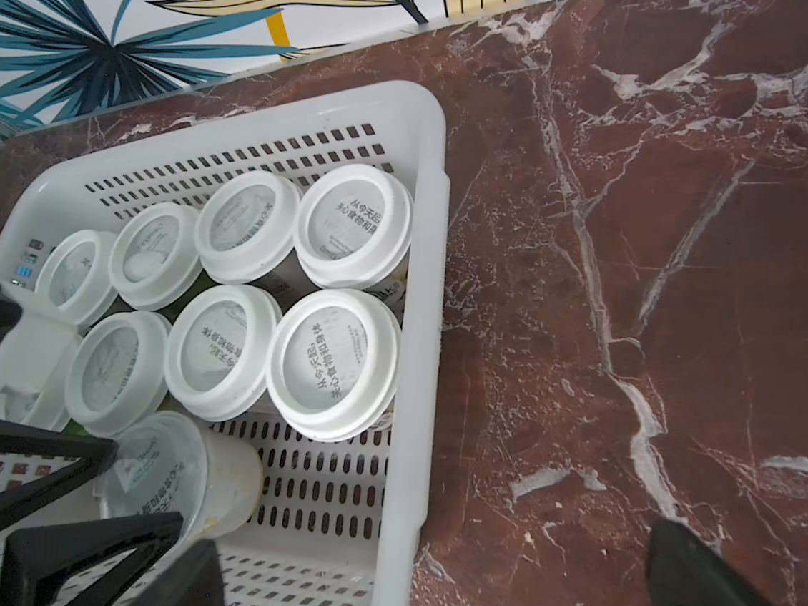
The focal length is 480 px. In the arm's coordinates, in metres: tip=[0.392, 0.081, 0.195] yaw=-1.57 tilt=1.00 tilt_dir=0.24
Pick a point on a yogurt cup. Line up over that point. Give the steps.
Yogurt cup: pixel (334, 348)
Where the gripper would land: (560, 550)
Offset right in the image ≈ -0.095 m
Offset up in the image ≈ 0.085 m
Image right, in the arm's axes = (cos(yaw), sin(yaw)) = (cos(-1.57), sin(-1.57)) = (0.001, -1.000)
Image up, in the arm's axes = (-sin(yaw), cos(yaw)) = (1.000, 0.001)
Move = offset right * image right + offset up * image up = -0.095 * (0.001, -1.000) + 0.085 * (1.000, 0.001) = (0.085, 0.095) m
Target = tip + move = (0.392, 0.081) + (0.085, 0.095) = (0.477, 0.176) m
Distance to move = sqrt(0.085^2 + 0.095^2) = 0.127 m
Already lined up (within 0.02 m)? 0.127 >= 0.02, so no
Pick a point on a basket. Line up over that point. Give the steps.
Basket: pixel (319, 554)
Where the gripper would land: (560, 550)
Offset right in the image ≈ -0.136 m
Offset up in the image ≈ -0.003 m
Image right, in the arm's axes = (cos(yaw), sin(yaw)) = (cos(-1.57), sin(-1.57)) = (0.001, -1.000)
Image up, in the arm's axes = (-sin(yaw), cos(yaw)) = (1.000, 0.001)
Move = offset right * image right + offset up * image up = -0.136 * (0.001, -1.000) + (-0.003) * (1.000, 0.001) = (-0.003, 0.136) m
Target = tip + move = (0.392, 0.081) + (-0.003, 0.136) = (0.389, 0.217) m
Distance to move = sqrt((-0.003)^2 + 0.136^2) = 0.136 m
Already lined up (within 0.02 m)? 0.136 >= 0.02, so no
